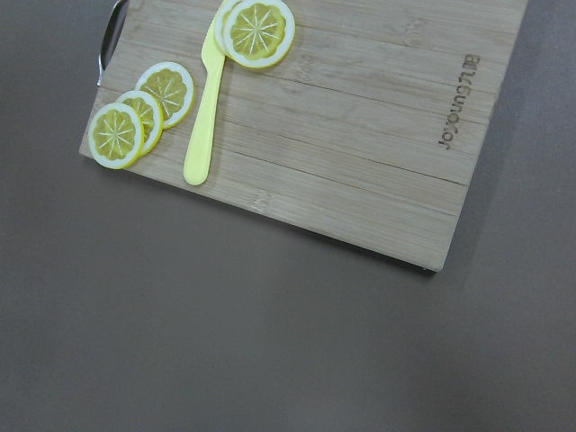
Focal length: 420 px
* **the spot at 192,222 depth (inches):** 14.2
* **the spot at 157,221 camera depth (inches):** 14.6
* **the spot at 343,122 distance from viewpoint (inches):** 12.4
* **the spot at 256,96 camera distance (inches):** 13.2
